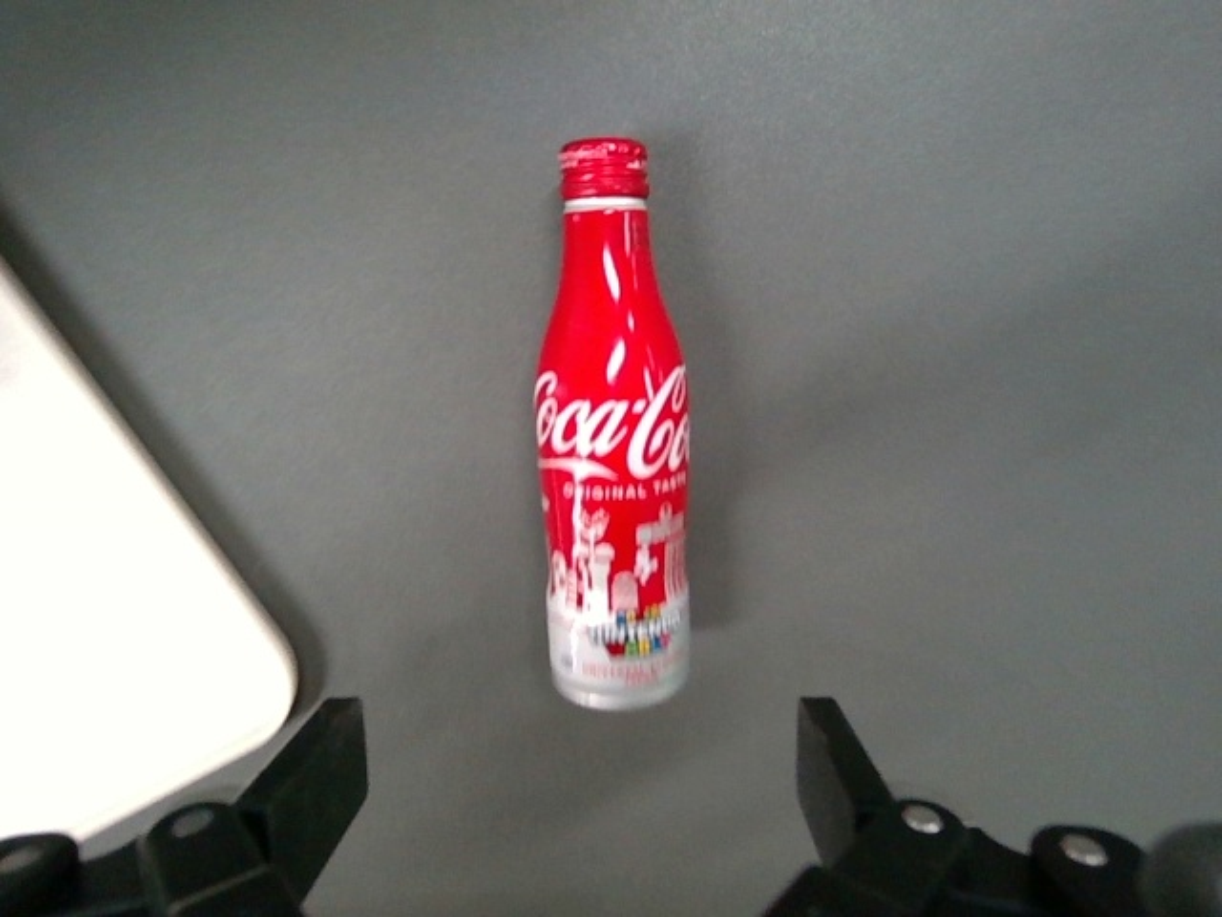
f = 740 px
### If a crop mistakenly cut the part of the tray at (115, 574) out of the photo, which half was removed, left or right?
Left.

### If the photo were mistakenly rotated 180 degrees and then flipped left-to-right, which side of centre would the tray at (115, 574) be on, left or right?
Left.

